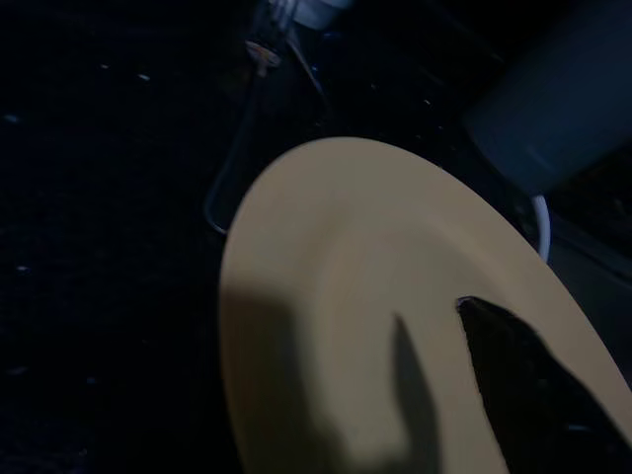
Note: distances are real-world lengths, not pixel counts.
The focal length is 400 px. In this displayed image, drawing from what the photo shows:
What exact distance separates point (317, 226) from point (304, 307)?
0.105 feet

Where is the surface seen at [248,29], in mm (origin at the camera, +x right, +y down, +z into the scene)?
(-41, -121, 231)

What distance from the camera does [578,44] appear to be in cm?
28.6

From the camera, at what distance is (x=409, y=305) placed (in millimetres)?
162

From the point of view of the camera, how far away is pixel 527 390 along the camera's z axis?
76 mm

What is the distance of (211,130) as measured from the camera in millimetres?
169

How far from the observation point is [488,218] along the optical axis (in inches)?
8.87

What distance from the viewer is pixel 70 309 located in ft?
0.342

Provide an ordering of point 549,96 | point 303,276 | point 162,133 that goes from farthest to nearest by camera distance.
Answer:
point 549,96 > point 162,133 > point 303,276

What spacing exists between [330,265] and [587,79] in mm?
272

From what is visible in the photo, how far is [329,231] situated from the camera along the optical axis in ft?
0.481

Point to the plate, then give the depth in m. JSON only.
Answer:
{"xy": [374, 277], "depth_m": 0.155}

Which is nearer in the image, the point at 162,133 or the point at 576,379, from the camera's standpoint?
the point at 576,379

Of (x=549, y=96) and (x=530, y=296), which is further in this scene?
(x=549, y=96)

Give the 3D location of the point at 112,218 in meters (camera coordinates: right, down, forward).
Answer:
(-0.065, -0.005, 0.124)

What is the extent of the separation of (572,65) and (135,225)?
0.319 m

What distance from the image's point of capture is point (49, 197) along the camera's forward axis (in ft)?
0.380

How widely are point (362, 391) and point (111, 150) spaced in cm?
11.6
